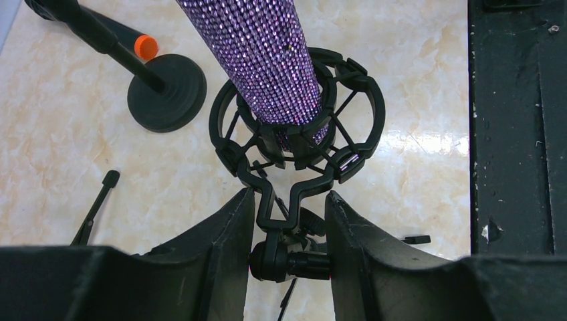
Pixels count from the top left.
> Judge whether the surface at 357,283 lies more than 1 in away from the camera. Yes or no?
yes
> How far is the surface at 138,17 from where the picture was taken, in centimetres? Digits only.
43.8
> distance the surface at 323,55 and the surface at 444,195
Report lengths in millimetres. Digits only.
212
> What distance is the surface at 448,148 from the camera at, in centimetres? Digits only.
30.5
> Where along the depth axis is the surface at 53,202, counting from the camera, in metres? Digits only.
0.383
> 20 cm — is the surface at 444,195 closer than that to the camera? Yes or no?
no
